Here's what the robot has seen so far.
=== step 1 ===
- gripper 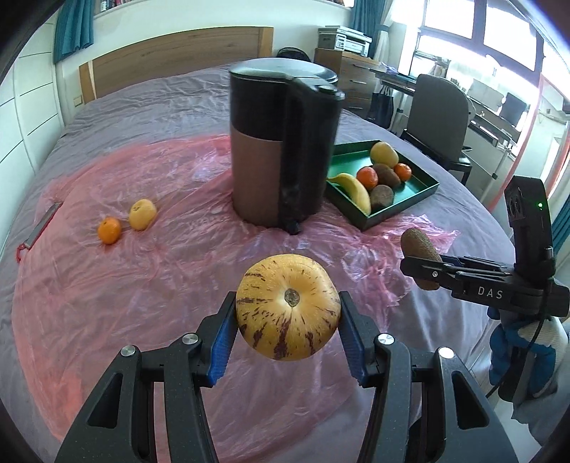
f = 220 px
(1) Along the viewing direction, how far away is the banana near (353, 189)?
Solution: 14.7 inches.
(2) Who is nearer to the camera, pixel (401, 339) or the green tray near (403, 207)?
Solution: Pixel (401, 339).
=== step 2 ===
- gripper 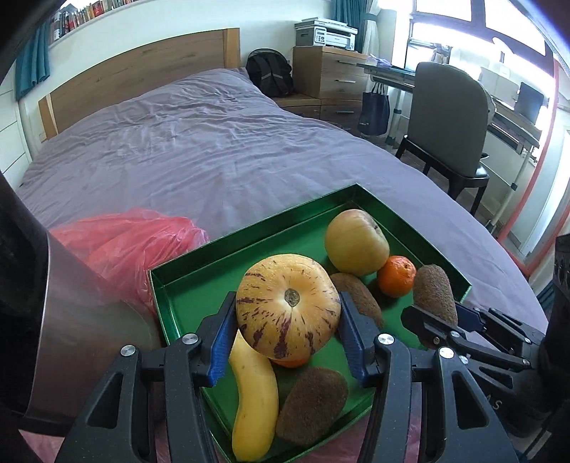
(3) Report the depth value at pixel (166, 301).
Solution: 8.0 inches.
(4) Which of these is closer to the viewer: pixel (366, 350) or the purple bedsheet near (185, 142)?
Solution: Pixel (366, 350).
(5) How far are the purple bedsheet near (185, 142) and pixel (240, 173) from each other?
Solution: 10.4 inches.
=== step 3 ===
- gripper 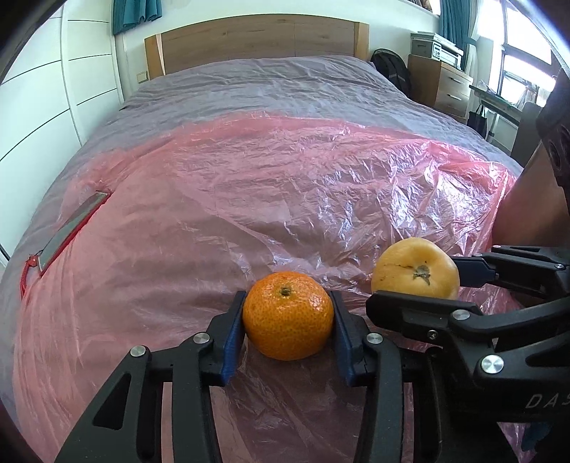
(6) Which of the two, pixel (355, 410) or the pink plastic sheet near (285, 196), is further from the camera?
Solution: The pink plastic sheet near (285, 196).
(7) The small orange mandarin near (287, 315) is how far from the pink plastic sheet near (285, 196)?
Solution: 4.5 inches.
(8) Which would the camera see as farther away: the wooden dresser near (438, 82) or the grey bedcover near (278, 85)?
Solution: The wooden dresser.
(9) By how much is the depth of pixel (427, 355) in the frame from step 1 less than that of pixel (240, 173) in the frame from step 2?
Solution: 12.0 inches.
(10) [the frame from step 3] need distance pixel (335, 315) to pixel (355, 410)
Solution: 2.4 inches.
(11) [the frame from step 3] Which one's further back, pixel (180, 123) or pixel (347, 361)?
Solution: Pixel (180, 123).
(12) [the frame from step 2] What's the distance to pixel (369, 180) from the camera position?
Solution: 14.3 inches.
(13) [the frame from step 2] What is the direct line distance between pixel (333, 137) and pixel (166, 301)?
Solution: 21.0 inches.
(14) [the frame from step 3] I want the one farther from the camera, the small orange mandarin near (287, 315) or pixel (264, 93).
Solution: Pixel (264, 93).
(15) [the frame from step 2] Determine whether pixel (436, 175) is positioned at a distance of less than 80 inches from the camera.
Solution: Yes.
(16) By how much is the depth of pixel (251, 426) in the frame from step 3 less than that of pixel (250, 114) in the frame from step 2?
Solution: 22.0 inches.
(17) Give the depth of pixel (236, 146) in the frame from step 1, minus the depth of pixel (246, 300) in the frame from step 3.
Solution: 6.2 inches.
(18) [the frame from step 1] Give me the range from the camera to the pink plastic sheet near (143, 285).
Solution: 9.5 inches.
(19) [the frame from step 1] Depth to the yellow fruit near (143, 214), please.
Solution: 11.6 inches.
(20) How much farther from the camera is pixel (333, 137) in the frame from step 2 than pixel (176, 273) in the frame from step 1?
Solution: 10.5 inches.
